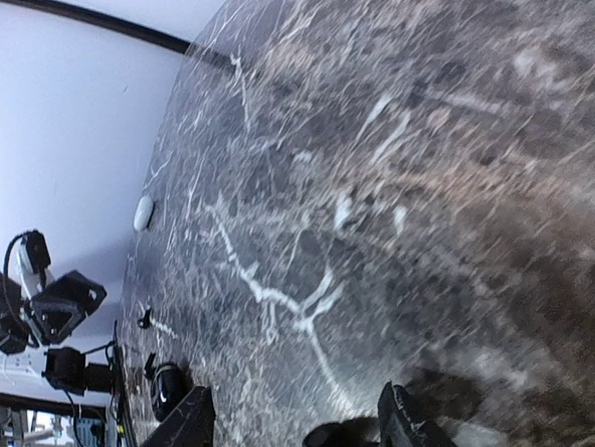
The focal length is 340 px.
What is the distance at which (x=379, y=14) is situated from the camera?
0.465 ft

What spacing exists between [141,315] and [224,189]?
1.021 ft

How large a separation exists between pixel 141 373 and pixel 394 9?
0.48 metres

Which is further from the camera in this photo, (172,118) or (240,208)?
(172,118)

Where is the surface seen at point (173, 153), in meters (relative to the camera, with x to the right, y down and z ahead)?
(-0.185, -0.105, 0.485)

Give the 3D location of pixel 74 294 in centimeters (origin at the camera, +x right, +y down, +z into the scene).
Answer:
(-29.9, 9.4, 39.1)

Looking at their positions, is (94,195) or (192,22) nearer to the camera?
(192,22)

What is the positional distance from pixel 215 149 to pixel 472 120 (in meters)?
0.25

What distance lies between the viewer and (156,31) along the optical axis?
71.1cm

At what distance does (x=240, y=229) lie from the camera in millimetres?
216

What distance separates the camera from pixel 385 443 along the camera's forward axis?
0.282ft

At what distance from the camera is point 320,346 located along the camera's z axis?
13.0 centimetres

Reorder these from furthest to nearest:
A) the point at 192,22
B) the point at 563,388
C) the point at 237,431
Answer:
the point at 192,22
the point at 237,431
the point at 563,388

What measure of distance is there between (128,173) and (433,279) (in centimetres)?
81.5

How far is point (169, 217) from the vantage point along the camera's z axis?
0.41 m

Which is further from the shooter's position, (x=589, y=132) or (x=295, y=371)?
(x=295, y=371)

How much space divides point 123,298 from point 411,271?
73.8 cm

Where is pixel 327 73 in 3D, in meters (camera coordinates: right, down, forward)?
(0.016, -0.079, 0.170)

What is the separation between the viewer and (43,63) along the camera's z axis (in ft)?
1.99

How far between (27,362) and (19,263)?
0.30 m

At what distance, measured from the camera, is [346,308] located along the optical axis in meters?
0.12

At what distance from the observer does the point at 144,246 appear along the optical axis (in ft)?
1.77

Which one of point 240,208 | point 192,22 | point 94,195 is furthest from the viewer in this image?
point 94,195
